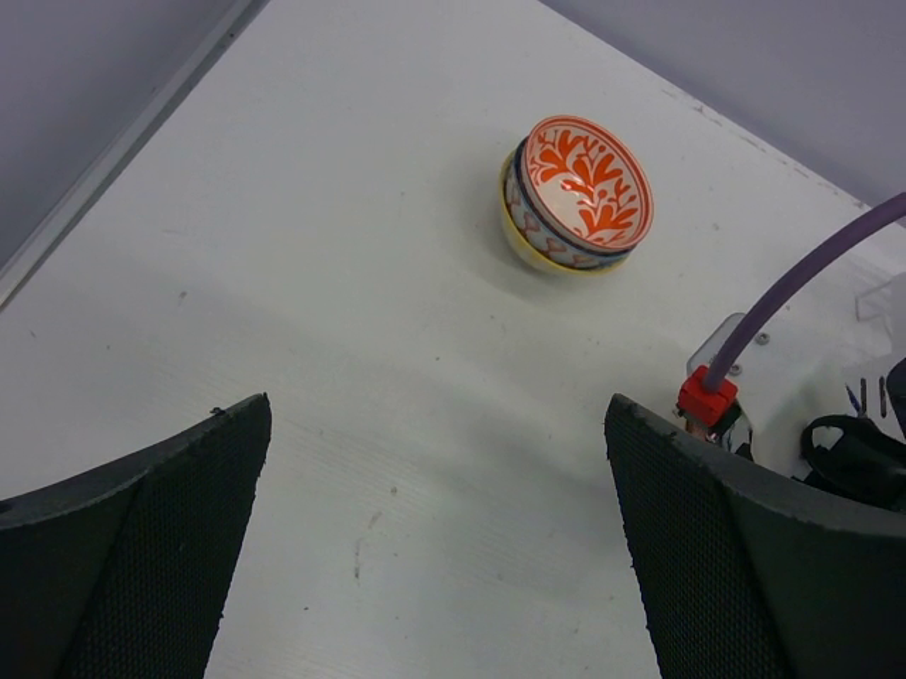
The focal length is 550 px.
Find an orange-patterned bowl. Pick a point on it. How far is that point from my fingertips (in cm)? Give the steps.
Where the fingertips would meet: at (431, 435), depth ~ 14.8 cm
Orange-patterned bowl: at (586, 183), depth ~ 45.6 cm
Forward = object depth - fingertip depth = 45.6 - 14.8 = 30.8 cm
Right of the fingertips ~ 11.1 cm
Down from the fingertips ~ -15.8 cm
Distance = sqrt(forward**2 + right**2 + down**2) = sqrt(30.8**2 + 11.1**2 + (-15.8)**2) = 36.4 cm
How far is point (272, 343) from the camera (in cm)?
37.6
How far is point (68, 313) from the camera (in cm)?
34.2
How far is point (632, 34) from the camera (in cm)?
59.5
